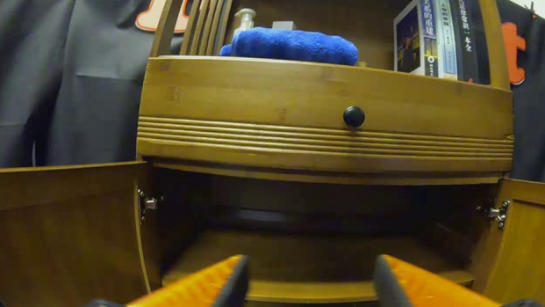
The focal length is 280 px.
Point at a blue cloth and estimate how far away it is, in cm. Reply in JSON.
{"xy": [265, 42], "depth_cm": 33.3}
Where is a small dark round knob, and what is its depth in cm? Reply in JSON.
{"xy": [354, 115], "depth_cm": 30.4}
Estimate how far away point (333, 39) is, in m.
0.35
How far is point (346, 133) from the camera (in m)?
0.31
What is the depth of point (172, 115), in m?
0.30
